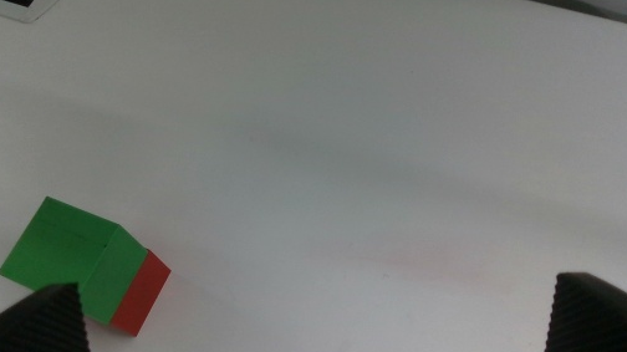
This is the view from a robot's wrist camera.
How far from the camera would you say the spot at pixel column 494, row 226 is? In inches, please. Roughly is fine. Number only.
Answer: 16
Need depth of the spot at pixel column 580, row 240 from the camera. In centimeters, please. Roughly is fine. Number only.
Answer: 40
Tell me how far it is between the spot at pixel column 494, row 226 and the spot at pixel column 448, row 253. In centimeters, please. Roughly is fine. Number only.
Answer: 4
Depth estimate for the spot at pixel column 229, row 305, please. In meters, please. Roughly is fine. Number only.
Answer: 0.39
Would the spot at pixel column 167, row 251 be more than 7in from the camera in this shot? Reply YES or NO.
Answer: YES
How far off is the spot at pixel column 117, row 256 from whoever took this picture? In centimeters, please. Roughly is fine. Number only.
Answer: 32
